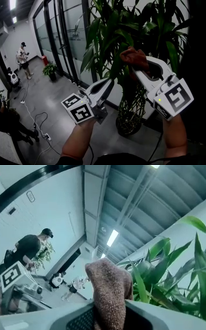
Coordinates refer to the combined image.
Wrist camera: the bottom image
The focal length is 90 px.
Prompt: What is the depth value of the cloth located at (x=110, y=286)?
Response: 0.08 meters

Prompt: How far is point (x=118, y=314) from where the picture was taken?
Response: 0.07 meters

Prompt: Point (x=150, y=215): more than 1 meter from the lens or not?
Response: Yes

